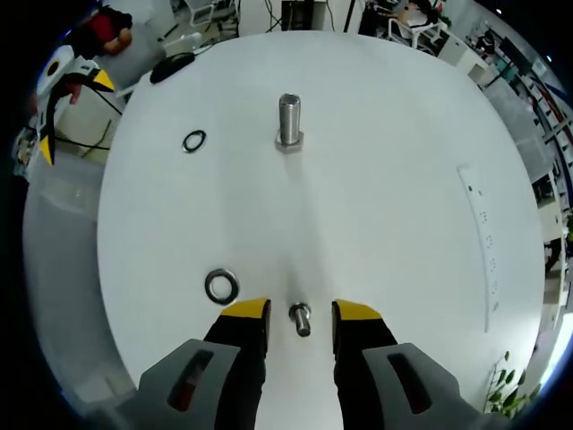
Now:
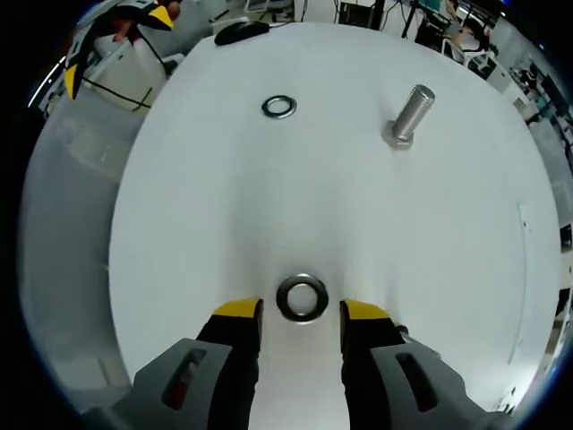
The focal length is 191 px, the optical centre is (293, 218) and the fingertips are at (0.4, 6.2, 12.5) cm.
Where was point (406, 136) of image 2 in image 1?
[294, 140]
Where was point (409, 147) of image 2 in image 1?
[300, 148]
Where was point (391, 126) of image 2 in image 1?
[280, 134]
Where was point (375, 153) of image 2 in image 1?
[272, 164]
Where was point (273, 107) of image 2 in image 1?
[190, 143]
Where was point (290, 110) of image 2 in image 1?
[202, 143]
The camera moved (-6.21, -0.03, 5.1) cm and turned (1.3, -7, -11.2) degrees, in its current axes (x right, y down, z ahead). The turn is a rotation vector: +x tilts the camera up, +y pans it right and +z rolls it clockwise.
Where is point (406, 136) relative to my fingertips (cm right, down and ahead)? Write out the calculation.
Match in image 1: (294, 140)
Lens distortion: too large to triangulate
Depth ≈ 13.5 cm
Right of the camera ≈ 10.0 cm
Down from the camera ≈ -7.3 cm
Offset = (right, down, depth) − fingertips = (10.0, -7.3, 13.5) − (0.4, 6.2, 12.5) = (9.6, -13.5, 1.0) cm
Would closing now pinch that exact spot? no
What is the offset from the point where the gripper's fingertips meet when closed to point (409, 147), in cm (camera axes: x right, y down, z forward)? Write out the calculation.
Match in image 1: (300, 148)
Lens distortion: too large to triangulate
Depth ≈ 14.4 cm
Right of the camera ≈ 10.8 cm
Down from the camera ≈ -6.7 cm
Offset = (right, down, depth) − fingertips = (10.8, -6.7, 14.4) − (0.4, 6.2, 12.5) = (10.4, -12.9, 1.9) cm
Would closing now pinch that exact spot? no
